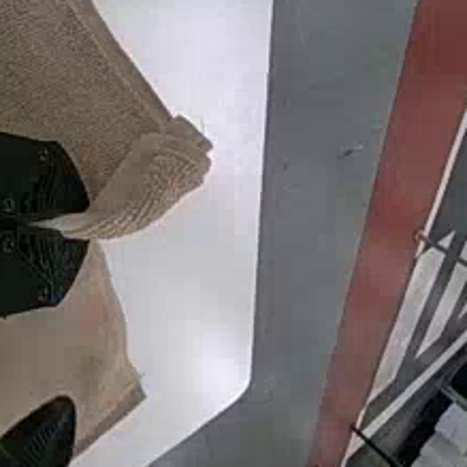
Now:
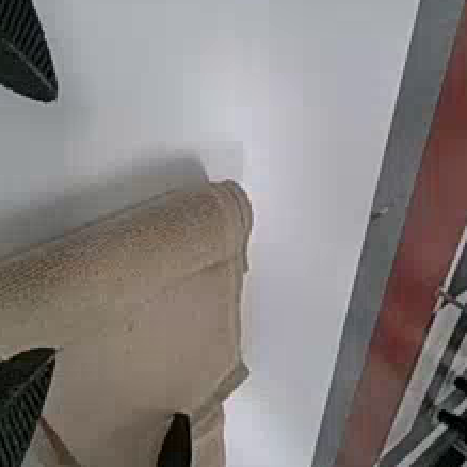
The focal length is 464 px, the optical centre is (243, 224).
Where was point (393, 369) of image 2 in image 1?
[376, 312]
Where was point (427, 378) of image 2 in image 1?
[412, 322]
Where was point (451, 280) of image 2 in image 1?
[432, 224]
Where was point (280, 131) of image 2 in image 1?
out of view
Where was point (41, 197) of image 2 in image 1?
out of view
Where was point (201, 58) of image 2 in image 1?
out of view
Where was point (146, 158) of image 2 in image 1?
out of view
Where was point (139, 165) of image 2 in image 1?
out of view
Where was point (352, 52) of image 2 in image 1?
out of view
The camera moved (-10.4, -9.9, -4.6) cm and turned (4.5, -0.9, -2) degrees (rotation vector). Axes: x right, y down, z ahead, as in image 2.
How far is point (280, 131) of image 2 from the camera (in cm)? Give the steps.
Match in image 1: out of view, so can't triangulate
Estimated depth ≈ 35.5 cm
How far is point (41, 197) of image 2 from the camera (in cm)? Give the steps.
Match in image 1: out of view, so can't triangulate
Estimated depth ≈ 26.1 cm
